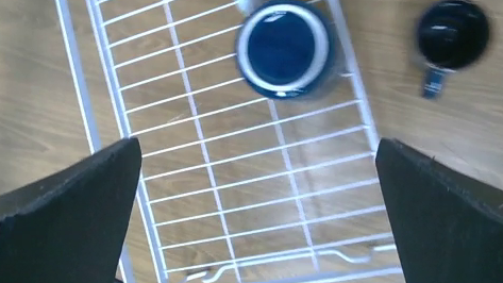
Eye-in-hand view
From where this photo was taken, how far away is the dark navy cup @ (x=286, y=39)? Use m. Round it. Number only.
0.34
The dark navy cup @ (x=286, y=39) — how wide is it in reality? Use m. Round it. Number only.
0.08
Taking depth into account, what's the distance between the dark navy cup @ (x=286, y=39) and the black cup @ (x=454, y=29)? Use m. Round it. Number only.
0.16
